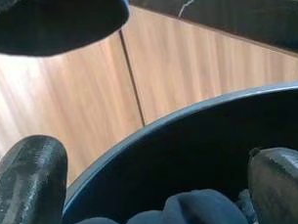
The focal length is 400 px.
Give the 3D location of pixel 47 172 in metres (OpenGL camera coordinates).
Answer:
(-0.021, -0.012, -0.079)

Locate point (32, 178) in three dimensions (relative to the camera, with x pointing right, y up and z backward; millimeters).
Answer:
(-22, -13, -74)

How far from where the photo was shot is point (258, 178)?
0.101 meters

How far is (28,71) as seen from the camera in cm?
113.2

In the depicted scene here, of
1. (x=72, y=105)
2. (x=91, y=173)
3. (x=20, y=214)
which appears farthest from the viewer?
(x=72, y=105)

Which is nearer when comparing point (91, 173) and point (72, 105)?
point (91, 173)

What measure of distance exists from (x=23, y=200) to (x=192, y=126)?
21.5 cm

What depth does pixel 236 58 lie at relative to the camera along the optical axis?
2.591 ft

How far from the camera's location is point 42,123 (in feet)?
4.014

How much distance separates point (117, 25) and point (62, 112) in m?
1.086

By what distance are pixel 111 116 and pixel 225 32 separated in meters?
0.675

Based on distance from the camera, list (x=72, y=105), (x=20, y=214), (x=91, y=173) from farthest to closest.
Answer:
1. (x=72, y=105)
2. (x=91, y=173)
3. (x=20, y=214)

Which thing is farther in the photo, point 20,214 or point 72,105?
point 72,105

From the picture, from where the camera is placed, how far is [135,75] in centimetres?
128.6

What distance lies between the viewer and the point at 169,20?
952 millimetres

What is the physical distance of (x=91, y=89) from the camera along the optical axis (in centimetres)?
129.4

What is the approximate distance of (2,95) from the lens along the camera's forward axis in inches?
43.55

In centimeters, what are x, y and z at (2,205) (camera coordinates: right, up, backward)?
(-2.5, -1.6, -6.6)

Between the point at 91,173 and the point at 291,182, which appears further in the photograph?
the point at 91,173

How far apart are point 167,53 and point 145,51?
0.130 m

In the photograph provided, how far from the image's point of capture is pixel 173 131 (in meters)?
0.273

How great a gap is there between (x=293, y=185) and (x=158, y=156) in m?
0.191

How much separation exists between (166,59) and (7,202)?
3.237 ft
